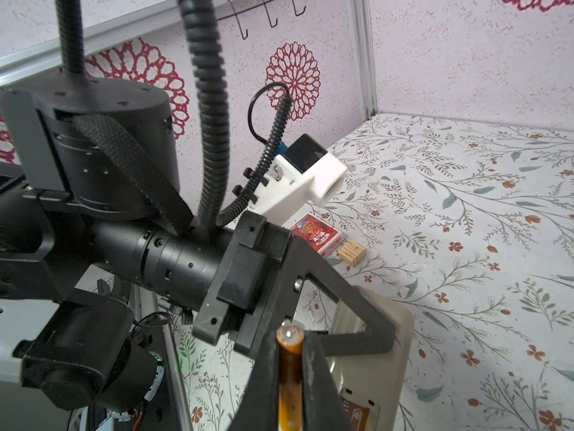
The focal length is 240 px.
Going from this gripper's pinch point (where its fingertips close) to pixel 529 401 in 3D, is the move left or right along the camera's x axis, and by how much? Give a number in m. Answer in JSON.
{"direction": "right", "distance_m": 0.205}

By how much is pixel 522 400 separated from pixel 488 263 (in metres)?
0.137

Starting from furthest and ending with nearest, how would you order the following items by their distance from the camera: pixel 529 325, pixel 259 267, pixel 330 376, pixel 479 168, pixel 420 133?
pixel 420 133, pixel 479 168, pixel 529 325, pixel 259 267, pixel 330 376

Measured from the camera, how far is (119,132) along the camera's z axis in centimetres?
10.2

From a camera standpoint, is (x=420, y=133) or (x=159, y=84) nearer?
(x=159, y=84)

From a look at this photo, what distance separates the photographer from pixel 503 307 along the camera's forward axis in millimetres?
257

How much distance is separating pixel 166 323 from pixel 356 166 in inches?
18.28

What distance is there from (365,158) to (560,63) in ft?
1.164

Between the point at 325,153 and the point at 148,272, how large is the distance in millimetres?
144

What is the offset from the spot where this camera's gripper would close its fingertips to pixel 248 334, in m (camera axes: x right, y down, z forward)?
(-0.021, 0.010, 0.033)

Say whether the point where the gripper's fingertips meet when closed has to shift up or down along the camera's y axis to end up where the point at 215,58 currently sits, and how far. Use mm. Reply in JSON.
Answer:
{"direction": "up", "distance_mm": 94}

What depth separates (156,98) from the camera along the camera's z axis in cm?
12.8

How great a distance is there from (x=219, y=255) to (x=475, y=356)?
0.874 ft

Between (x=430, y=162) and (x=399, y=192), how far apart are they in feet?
0.342

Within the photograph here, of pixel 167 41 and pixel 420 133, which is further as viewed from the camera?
pixel 420 133

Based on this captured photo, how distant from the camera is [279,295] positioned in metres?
0.134

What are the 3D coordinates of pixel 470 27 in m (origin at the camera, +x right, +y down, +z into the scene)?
(0.376, -0.359, 0.475)

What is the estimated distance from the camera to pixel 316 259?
14.6 cm

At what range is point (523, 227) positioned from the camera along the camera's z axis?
1.025ft

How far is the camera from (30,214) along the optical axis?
0.483 ft

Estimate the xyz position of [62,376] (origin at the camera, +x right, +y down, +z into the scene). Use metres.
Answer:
(-0.202, 0.136, 0.225)

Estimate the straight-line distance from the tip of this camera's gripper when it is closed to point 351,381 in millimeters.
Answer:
72

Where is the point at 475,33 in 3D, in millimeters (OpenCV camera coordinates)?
(385, -348, 474)

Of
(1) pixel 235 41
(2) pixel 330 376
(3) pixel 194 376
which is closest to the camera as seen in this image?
(2) pixel 330 376

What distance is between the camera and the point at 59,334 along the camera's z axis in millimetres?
231

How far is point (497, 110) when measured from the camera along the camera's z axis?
1.681 feet
